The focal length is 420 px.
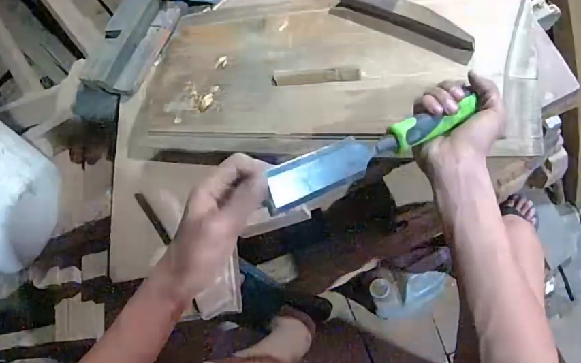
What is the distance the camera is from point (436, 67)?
0.480 m

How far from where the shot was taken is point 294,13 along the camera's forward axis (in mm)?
601

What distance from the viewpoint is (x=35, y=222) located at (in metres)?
0.640

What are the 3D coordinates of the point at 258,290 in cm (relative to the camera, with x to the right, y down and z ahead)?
(-4.7, 17.7, 66.3)

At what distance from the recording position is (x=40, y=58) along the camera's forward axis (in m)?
1.023

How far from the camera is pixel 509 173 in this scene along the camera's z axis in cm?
57.5

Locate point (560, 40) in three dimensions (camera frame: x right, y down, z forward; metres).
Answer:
(0.574, -0.253, 0.700)

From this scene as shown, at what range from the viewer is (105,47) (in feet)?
2.286

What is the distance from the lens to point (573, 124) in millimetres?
780

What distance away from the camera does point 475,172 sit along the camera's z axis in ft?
1.172

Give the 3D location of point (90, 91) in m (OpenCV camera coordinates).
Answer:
(-0.387, -0.169, 0.737)

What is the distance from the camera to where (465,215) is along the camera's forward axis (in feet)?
1.144

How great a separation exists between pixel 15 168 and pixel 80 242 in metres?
0.179
